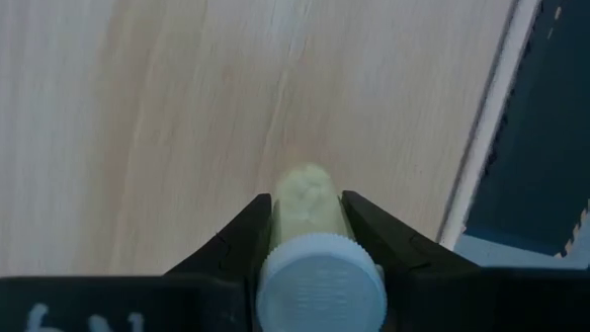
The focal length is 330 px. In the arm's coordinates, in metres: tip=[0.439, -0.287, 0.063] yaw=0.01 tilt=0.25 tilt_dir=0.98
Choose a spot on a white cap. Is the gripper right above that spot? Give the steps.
White cap: pixel (322, 281)
Spot straight below the gripper: (291, 192)
Error right in the image ≈ -0.009 m, ignoring height (the point only appears right of the landing spot because of the viewpoint)
Error up in the image ≈ 0.003 m
Image right, in the arm's axes = (cos(yaw), sin(yaw)) = (cos(0.01), sin(0.01)) = (1.000, 0.010)
Image up, in the arm's axes = (-sin(yaw), cos(yaw)) = (-0.010, 1.000)
Move = error right × image right + error up × image up = -0.009 × (1.000, 0.010) + 0.003 × (-0.010, 1.000) = (-0.009, 0.003) m
Goal = tip + move = (0.439, -0.287) + (-0.009, 0.003) = (0.430, -0.284) m
Distance to move = √((-0.009)² + 0.003²) = 0.009 m
Lined up (within 0.02 m)? 0.009 < 0.02, so yes
